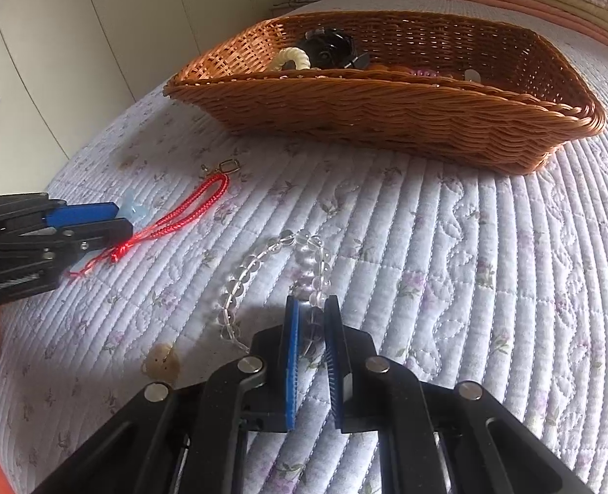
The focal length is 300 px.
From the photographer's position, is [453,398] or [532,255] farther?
[532,255]

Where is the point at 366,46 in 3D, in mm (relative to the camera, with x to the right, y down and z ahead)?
(60, -195, 243)

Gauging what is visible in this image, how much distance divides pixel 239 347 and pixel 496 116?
152 millimetres

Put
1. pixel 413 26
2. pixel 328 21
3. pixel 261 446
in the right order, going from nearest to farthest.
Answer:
pixel 261 446 → pixel 413 26 → pixel 328 21

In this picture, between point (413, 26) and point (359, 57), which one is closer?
point (359, 57)

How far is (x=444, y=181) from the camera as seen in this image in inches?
6.14

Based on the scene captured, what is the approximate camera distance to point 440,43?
20.9 cm

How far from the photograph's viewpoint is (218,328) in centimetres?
13.0

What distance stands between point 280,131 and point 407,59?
0.495 ft

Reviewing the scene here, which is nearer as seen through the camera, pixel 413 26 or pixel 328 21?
pixel 413 26

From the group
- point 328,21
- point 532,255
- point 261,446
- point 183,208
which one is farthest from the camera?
point 328,21

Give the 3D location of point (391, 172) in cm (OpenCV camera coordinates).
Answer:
(5.1, -4.3, 16.8)

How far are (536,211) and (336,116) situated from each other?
0.128m

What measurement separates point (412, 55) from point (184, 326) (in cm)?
28.6

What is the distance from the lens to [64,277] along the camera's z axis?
17.3 centimetres

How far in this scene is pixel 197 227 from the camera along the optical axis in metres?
0.172

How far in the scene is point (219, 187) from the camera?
0.188 m

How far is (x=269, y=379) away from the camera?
78mm

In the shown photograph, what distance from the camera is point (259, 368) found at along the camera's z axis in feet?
0.256

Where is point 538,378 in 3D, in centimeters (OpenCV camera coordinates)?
(9.4, 5.5, 8.5)

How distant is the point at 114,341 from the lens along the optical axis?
0.439 feet

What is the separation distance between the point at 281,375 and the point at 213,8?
1.582 metres

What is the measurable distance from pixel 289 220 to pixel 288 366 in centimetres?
9.4
